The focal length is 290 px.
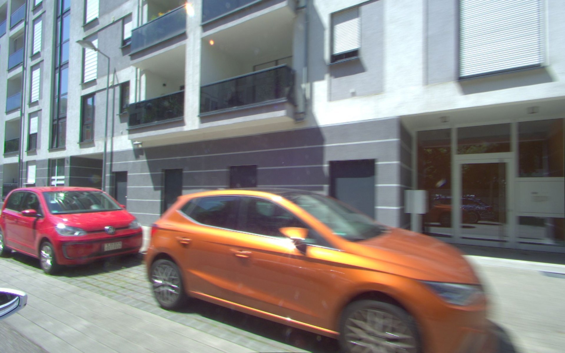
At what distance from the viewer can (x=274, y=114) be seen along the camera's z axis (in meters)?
7.70

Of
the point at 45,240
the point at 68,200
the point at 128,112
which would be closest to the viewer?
the point at 45,240

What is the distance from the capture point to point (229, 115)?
336 inches

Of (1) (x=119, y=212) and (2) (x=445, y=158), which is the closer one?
(1) (x=119, y=212)

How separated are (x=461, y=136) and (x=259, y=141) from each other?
22.6 ft

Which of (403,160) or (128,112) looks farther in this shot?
(128,112)

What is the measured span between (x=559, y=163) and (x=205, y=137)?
10272 mm

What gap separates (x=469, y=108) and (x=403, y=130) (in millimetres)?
1534

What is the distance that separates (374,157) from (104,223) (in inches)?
230

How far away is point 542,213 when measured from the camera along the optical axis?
23.5 feet

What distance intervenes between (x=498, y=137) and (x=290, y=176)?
24.4 ft

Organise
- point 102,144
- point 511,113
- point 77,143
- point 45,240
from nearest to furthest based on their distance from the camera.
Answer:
point 45,240 → point 511,113 → point 102,144 → point 77,143

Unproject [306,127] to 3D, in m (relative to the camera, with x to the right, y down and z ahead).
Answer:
(0.63, -1.41, 7.80)

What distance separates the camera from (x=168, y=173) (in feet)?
35.8

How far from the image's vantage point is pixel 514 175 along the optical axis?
7461 mm

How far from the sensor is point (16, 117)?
1921 cm

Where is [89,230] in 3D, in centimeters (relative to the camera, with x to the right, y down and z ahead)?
(-347, 83, 517)

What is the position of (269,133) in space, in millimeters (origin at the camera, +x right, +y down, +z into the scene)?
(-396, -1368, 8438)

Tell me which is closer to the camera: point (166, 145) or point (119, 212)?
point (119, 212)

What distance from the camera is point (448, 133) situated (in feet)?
30.7

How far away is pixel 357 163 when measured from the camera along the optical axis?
23.4ft

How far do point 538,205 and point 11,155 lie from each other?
27.5 m

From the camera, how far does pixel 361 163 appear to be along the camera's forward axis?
7.10 metres
